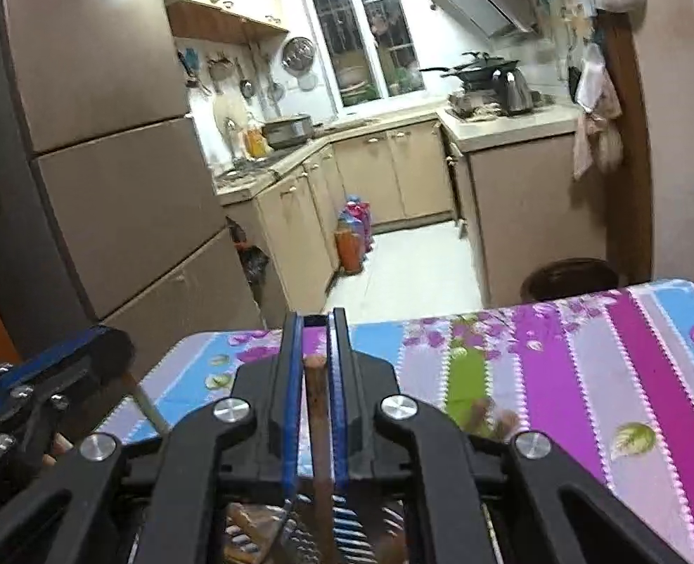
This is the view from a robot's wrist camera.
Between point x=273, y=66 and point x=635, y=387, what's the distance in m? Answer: 3.38 m
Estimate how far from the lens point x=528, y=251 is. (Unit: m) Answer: 1.55 m
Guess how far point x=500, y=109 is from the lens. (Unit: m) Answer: 1.70 m
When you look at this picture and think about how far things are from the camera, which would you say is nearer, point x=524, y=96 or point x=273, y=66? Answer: Point x=524, y=96
